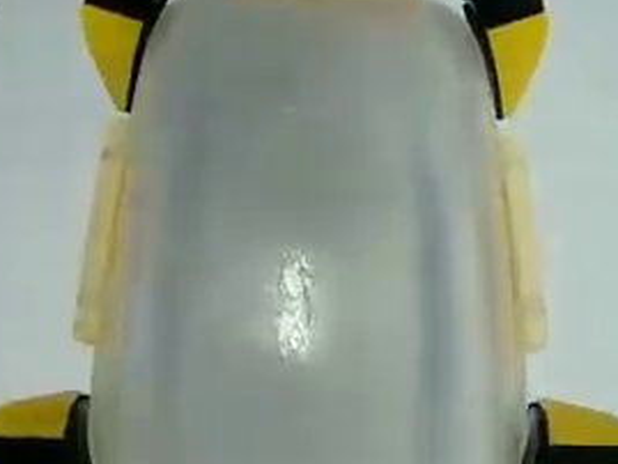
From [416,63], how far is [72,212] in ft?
0.503

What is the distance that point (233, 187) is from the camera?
12.7cm

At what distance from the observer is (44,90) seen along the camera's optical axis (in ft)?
0.695

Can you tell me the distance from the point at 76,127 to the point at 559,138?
23.8cm

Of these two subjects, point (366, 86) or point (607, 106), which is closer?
point (366, 86)

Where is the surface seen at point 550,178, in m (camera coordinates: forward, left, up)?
(0.211, -0.116, 0.023)

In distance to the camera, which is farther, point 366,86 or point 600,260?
point 600,260

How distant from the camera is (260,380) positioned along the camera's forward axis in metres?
0.125

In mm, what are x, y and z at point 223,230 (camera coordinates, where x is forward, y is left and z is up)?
(125, 22, 0)

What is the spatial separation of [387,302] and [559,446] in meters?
0.057

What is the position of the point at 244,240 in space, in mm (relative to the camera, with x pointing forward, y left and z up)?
(125, 17, -2)

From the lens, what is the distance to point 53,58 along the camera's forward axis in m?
0.218

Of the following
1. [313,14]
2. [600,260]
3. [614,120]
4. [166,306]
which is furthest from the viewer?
[614,120]

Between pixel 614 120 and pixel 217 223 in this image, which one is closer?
pixel 217 223

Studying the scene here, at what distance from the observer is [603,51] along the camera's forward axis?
9.51 inches

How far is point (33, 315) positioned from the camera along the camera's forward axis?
17.8 cm

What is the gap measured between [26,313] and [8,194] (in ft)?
0.190

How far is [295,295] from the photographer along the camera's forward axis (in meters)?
0.124

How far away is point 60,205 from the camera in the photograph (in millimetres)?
194

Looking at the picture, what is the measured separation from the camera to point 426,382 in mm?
125

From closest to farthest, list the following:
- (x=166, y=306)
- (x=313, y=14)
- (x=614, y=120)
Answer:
(x=166, y=306) < (x=313, y=14) < (x=614, y=120)
